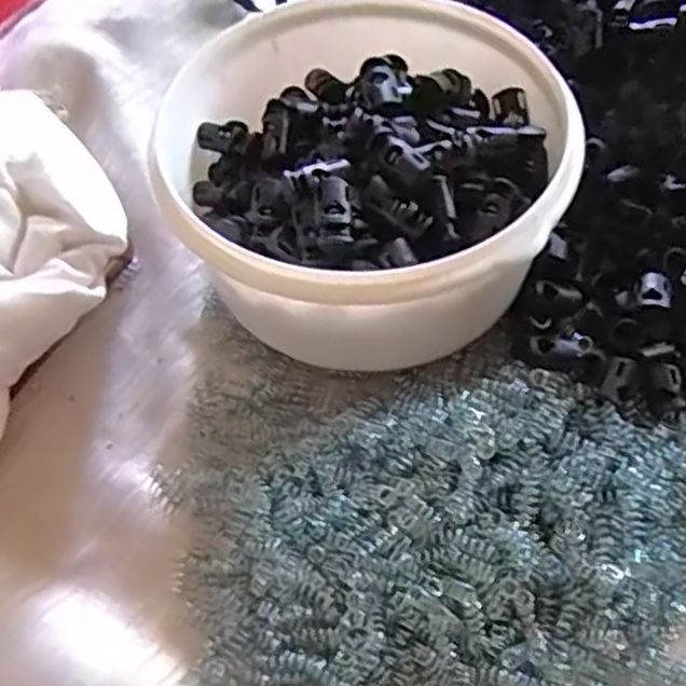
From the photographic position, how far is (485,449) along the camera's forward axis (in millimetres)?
289

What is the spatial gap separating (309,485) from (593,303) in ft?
0.444

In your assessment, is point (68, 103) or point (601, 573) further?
point (68, 103)

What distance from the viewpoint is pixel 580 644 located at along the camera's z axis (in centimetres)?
27.1

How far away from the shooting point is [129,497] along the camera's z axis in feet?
1.035

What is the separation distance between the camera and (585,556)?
10.78 inches

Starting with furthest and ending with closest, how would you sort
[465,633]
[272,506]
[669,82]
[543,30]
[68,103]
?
1. [68,103]
2. [543,30]
3. [669,82]
4. [272,506]
5. [465,633]

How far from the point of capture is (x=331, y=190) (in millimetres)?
289

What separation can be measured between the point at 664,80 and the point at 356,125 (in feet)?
0.457

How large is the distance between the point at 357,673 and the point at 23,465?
0.529ft

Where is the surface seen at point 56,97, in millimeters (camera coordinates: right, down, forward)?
(-140, -120, 405)

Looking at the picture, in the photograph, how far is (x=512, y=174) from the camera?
314 millimetres

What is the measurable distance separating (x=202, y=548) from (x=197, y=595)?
1.8 centimetres

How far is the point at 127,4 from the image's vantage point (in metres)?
0.438

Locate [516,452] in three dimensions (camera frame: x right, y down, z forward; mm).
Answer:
(65, 41, 288)

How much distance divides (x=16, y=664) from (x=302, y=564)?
0.349 ft

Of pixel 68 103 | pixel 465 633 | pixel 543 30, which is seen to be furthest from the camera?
pixel 68 103

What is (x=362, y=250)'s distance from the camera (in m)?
0.291

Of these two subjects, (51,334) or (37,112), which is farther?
(37,112)

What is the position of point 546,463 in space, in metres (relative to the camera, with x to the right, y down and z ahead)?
(0.076, 0.045, 0.286)

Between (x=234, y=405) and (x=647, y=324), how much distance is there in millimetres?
170

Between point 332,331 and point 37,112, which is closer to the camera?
point 332,331

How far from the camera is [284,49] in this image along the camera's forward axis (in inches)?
14.19
